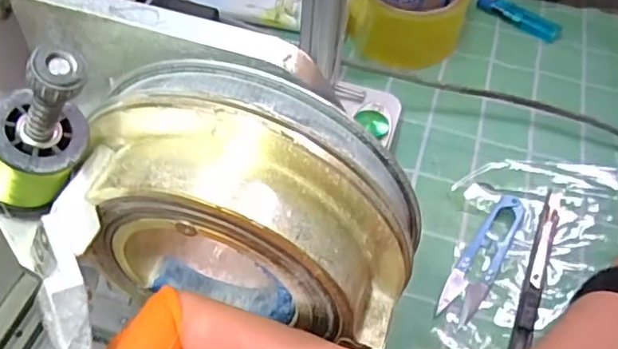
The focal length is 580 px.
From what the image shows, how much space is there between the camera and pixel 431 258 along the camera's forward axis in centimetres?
37.2

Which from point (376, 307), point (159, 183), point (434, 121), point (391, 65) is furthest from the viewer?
point (391, 65)

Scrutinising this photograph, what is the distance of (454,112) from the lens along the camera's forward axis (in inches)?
18.00

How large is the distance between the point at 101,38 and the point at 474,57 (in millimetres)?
385

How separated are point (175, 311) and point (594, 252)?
0.309 metres

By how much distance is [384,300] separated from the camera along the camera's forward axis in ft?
0.664

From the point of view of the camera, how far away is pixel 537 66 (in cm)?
49.8

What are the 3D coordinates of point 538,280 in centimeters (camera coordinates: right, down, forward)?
(14.3, 6.6, 36.5)

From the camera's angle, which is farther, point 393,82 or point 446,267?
point 393,82

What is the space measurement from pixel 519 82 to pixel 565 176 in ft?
0.358

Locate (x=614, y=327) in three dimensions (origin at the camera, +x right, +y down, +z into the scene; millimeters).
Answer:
(127, 64, 243)

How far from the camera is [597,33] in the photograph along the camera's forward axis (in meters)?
0.527

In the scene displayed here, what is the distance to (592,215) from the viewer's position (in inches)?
15.87

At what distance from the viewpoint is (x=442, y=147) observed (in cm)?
43.7

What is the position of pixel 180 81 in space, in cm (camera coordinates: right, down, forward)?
(-3.8, -2.8, 17.3)

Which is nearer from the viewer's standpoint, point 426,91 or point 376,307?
point 376,307

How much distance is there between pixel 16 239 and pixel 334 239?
4.10 inches

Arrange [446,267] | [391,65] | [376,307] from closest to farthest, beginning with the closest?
[376,307] < [446,267] < [391,65]

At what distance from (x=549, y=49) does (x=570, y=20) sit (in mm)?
46

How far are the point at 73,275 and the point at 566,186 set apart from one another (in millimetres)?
355

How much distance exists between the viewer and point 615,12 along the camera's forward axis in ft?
1.817

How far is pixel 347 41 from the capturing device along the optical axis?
0.513 m

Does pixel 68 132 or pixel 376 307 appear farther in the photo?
pixel 376 307
